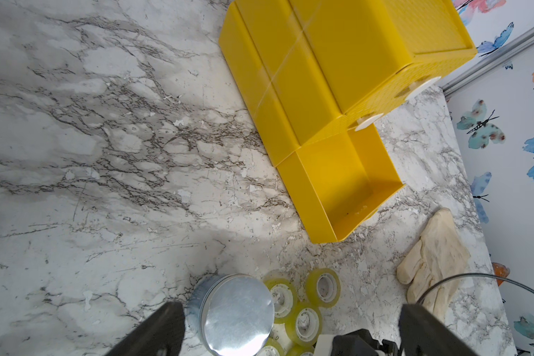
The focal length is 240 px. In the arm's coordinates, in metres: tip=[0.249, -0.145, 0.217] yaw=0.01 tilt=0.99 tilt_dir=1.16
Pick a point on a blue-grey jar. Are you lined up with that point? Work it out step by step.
Blue-grey jar: at (236, 316)
Spot straight below the gripper: (210, 300)
Gap right in the picture ≈ 0.022 m
Gap up in the picture ≈ -0.012 m
Picture right, in the arm's axes = (cos(yaw), sin(yaw)) = (cos(0.01), sin(0.01)) = (1.000, 0.010)
Picture up, in the arm's axes = (-sin(yaw), cos(yaw)) = (-0.010, 1.000)
Move = gap right · picture right + gap up · picture up = 0.022 · (1.000, 0.010) + (-0.012) · (-0.010, 1.000) = (0.022, -0.012) m
Goal = tip + move = (0.249, -0.145) + (0.022, -0.012) = (0.271, -0.157) m
Distance to move = √(0.022² + (-0.012)²) = 0.025 m
Lined up (within 0.02 m)? 0.025 ≥ 0.02, so no
